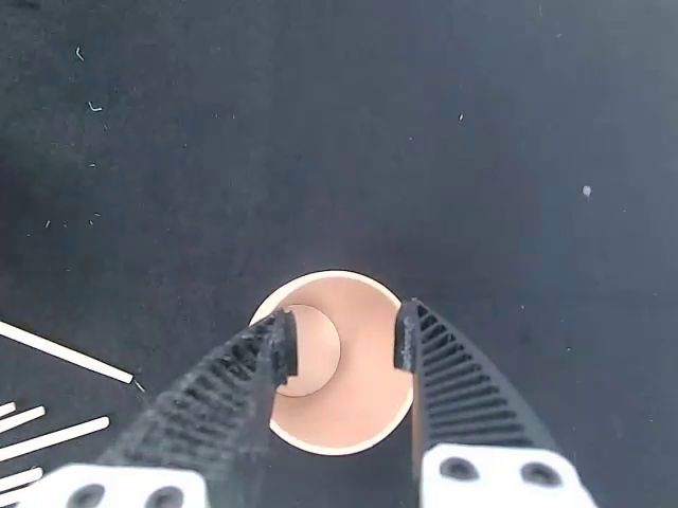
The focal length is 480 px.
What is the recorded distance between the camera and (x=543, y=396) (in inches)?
13.43

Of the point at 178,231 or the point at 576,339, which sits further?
the point at 576,339

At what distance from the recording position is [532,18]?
0.38 m

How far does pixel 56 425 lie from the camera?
257mm

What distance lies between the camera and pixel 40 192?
269 mm

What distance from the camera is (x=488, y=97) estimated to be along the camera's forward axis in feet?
1.18

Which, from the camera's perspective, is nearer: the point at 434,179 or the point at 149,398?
the point at 149,398

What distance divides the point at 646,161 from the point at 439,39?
201 millimetres

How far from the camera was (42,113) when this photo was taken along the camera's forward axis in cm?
27.4

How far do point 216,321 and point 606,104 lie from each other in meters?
0.35

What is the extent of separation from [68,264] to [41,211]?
3.3cm

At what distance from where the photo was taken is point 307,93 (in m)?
0.32

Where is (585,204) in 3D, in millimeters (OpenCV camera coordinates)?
(194, -33, 372)

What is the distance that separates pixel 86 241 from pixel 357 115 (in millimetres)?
187

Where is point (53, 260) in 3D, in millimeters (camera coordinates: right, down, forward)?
(-154, 8, 267)

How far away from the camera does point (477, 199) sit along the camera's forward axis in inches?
13.65

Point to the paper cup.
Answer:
[350,406]

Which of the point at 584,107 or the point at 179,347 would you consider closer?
the point at 179,347
